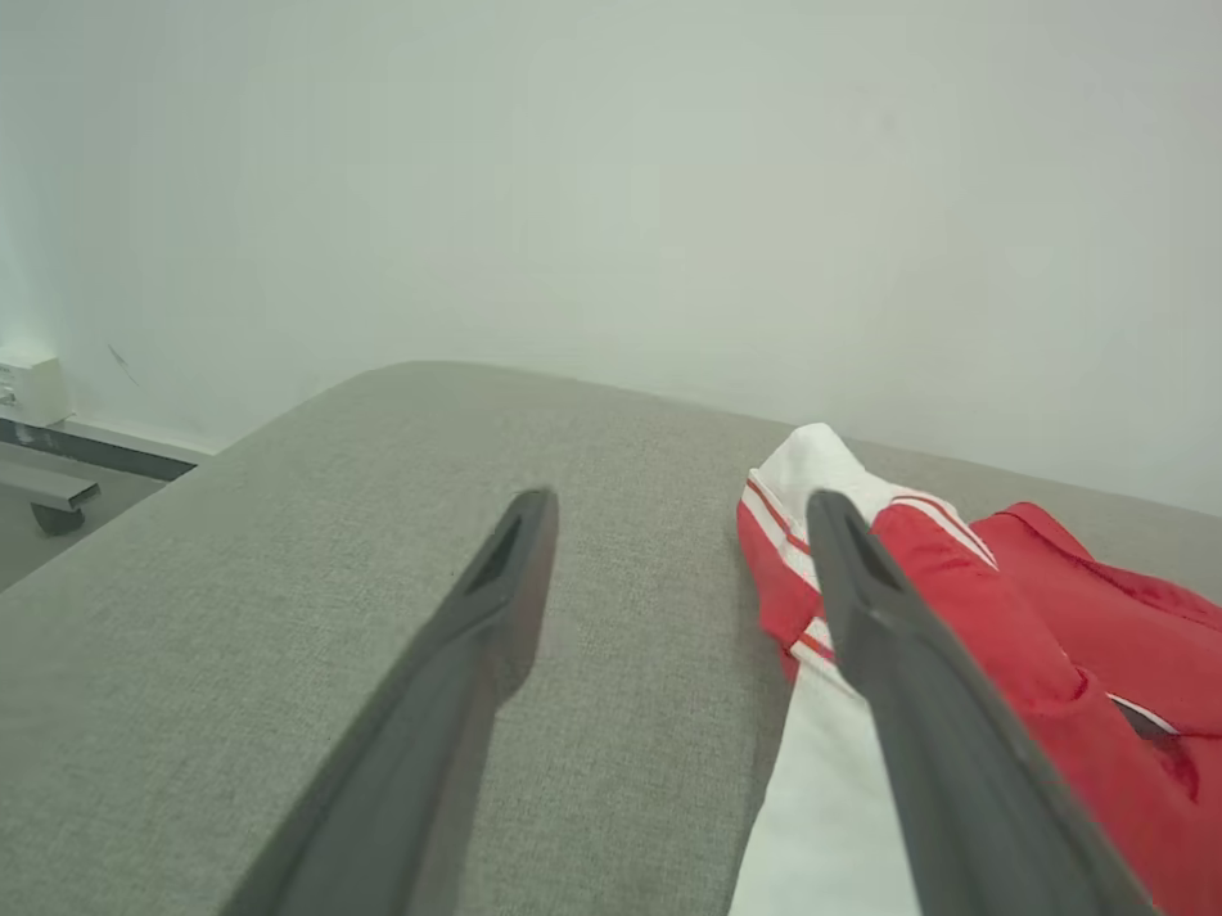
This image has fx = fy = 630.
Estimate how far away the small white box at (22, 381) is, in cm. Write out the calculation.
True size ≈ 10.6 cm
Edges: (13, 346), (33, 424)
Size in the image = √((33 - 13)² + (424 - 346)²) = 81 px
Distance = focal length × true size / size in the image = 630 × 10.6 / 81 = 82.4 cm
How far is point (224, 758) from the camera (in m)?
0.206
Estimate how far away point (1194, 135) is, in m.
0.530
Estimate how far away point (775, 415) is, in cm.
68.9
